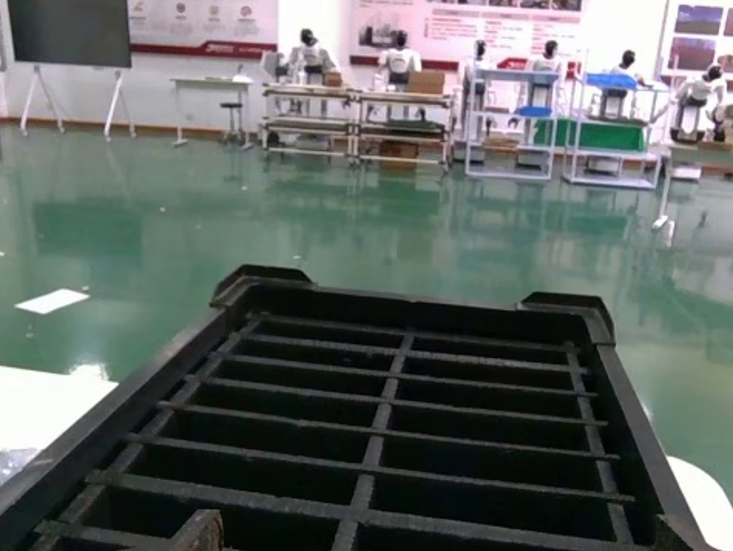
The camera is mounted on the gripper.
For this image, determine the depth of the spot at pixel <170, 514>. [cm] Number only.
33.4
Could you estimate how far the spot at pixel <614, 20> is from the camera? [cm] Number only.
593.9
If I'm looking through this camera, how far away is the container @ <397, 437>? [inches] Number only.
15.1
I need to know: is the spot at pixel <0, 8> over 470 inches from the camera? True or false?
false
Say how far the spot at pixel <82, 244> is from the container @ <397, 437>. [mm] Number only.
3641
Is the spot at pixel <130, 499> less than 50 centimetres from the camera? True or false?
true
